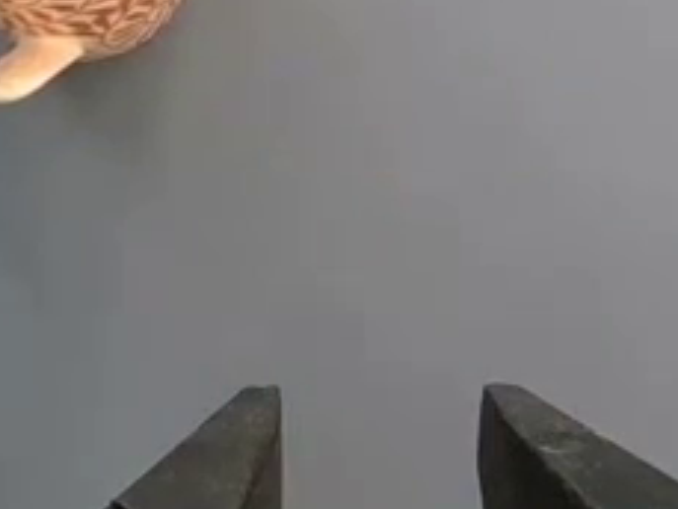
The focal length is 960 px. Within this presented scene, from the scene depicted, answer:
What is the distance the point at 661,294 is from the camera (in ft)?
0.886

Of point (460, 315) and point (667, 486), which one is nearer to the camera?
point (667, 486)

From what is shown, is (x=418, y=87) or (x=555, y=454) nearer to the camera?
(x=555, y=454)

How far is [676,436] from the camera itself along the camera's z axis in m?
0.263

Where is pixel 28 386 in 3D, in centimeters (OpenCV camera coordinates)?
(-8.6, 3.7, 26.4)

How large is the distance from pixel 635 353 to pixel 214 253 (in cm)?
12.0

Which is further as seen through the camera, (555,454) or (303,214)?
(303,214)

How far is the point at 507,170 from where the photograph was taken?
0.907ft

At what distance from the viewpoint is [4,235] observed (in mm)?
272

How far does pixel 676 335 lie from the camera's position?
0.268m

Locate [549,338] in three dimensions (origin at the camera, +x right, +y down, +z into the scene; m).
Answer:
(0.058, 0.023, 0.267)

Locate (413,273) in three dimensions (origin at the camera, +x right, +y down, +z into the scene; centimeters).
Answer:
(2.0, 0.5, 27.1)

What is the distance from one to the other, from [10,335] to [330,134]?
10.7 cm

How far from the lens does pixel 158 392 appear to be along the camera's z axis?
0.264 m

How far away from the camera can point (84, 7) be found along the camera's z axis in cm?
23.5

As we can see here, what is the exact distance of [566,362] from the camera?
266 millimetres

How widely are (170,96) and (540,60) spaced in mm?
108

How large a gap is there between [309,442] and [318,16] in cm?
12.4

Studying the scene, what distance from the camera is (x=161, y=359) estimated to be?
26.6 centimetres

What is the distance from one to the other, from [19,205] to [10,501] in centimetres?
8.3

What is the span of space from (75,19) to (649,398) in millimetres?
181
